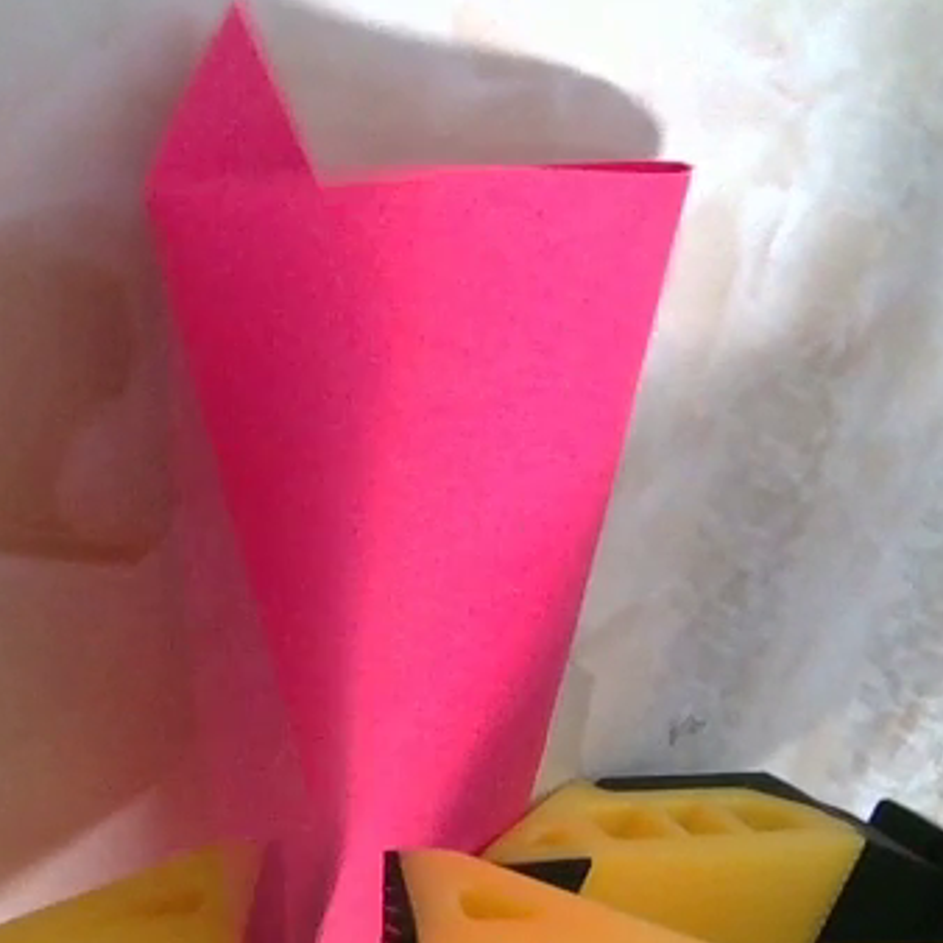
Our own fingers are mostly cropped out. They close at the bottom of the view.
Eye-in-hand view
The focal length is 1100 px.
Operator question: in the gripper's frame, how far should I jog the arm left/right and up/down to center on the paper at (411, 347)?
right 0.6 cm / up 4.1 cm
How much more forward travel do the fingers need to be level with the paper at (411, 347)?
around 2.5 cm
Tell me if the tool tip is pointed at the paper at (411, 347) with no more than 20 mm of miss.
no
